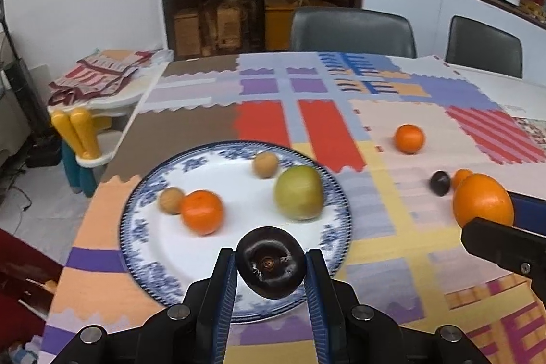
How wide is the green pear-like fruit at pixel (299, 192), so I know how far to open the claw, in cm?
4.5 cm
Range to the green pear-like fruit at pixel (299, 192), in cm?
24.8 cm
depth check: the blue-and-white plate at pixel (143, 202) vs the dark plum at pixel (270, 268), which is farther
the blue-and-white plate
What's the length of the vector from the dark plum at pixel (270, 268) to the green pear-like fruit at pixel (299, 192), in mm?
143 mm
